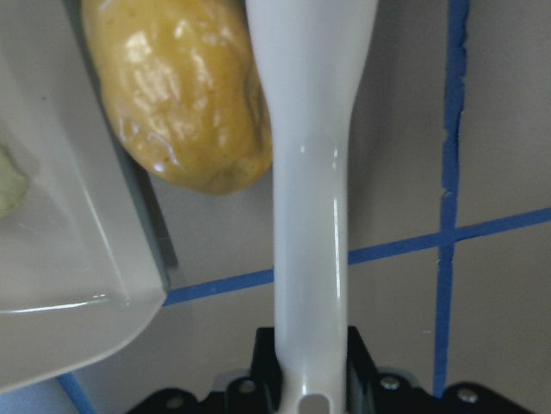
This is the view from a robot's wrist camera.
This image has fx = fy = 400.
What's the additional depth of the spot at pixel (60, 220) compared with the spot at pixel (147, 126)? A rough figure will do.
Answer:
4 cm
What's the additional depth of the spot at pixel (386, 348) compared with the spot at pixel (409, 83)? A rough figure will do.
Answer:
8 cm
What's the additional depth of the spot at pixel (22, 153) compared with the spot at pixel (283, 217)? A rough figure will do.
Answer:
6 cm
